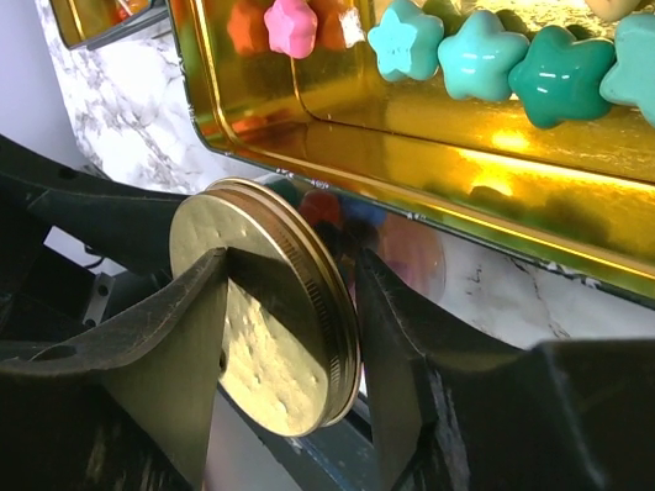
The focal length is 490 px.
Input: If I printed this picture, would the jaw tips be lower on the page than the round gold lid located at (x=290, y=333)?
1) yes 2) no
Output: 2) no
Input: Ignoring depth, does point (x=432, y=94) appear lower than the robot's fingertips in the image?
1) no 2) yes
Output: 1) no
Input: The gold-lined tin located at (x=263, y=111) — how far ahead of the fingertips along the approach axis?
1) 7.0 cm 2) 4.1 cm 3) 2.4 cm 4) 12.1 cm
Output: 1) 7.0 cm
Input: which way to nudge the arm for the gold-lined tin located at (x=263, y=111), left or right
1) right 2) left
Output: 2) left
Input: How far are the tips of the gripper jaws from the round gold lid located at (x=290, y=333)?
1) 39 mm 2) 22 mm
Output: 2) 22 mm
